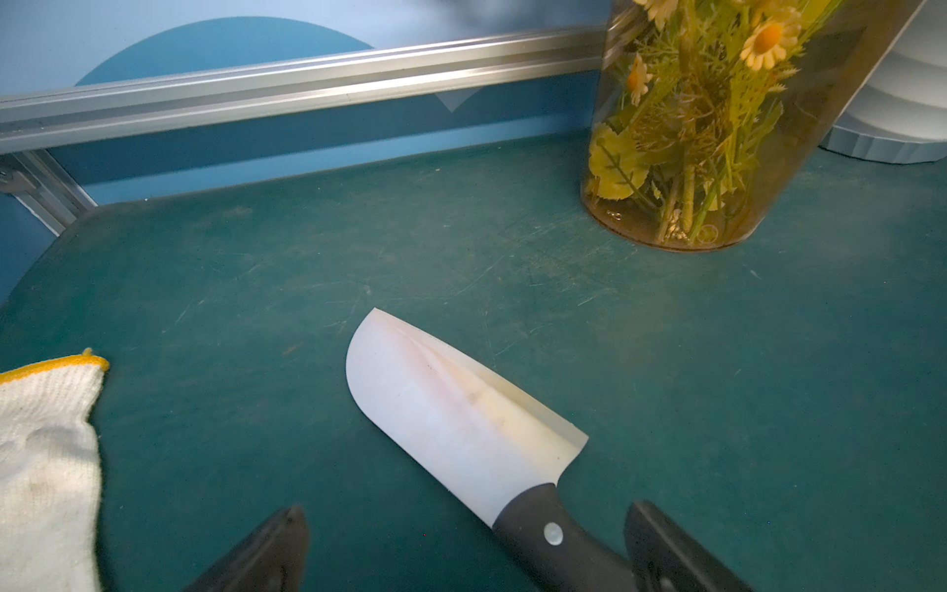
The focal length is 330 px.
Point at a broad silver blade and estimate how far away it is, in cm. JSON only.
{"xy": [478, 432], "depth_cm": 15.7}
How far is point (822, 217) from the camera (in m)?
0.263
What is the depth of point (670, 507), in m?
0.145
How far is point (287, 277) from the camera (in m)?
0.247
